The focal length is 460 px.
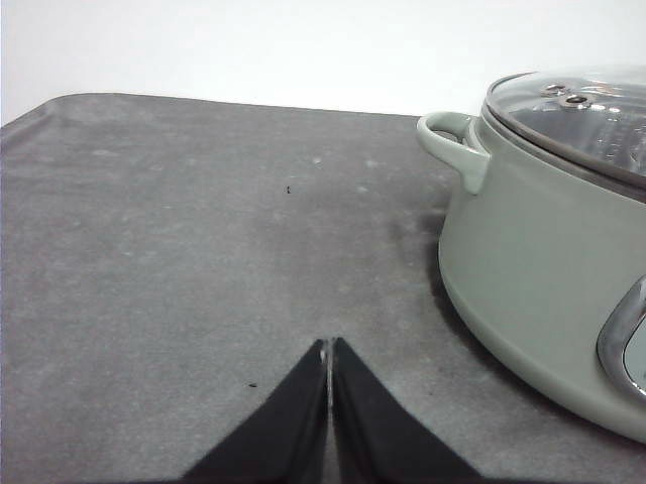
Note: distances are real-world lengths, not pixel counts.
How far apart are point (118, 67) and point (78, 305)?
19.77 inches

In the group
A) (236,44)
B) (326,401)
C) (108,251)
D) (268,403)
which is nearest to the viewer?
(268,403)

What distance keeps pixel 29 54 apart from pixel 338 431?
775 millimetres

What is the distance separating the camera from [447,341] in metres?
0.300

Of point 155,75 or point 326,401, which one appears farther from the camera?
point 155,75

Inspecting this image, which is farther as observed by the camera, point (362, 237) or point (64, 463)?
point (362, 237)

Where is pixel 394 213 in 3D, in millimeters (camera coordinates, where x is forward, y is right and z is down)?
(445, 56, -27)

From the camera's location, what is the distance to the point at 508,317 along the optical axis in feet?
0.810

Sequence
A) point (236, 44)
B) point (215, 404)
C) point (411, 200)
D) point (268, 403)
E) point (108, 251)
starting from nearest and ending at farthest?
point (268, 403) → point (215, 404) → point (108, 251) → point (411, 200) → point (236, 44)

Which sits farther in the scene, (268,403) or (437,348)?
(437,348)

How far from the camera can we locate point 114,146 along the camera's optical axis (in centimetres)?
52.6

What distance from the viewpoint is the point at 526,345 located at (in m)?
0.240

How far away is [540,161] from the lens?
0.215 metres

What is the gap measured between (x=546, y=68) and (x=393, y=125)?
0.255m

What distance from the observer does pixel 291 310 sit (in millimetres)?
314

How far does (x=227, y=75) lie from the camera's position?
27.25 inches

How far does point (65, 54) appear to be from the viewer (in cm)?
66.2

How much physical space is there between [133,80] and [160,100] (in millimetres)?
49

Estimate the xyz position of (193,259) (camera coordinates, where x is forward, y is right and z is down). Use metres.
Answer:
(0.354, -0.110, 0.014)

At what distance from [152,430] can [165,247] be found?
168 millimetres

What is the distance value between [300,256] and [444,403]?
0.163 meters

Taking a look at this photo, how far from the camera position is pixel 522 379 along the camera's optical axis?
0.259 metres

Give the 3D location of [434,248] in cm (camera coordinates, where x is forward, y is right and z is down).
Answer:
(39.5, 8.5, 0.6)
